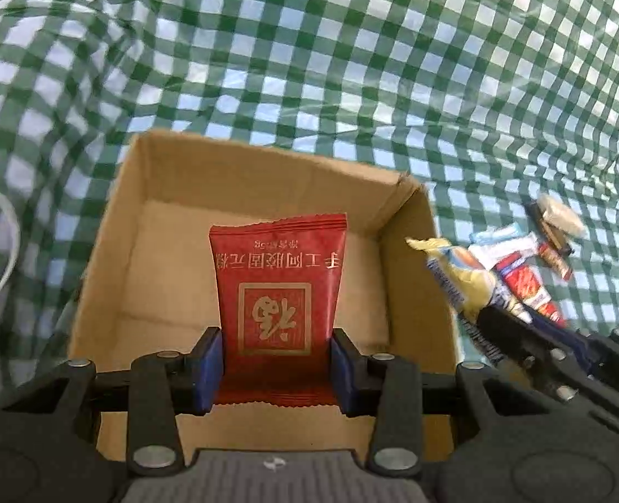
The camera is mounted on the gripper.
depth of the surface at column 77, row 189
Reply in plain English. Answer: About 41.8cm.
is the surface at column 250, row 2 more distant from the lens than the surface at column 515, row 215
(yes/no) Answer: No
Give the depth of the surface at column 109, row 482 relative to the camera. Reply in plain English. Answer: Close to 4.9cm.
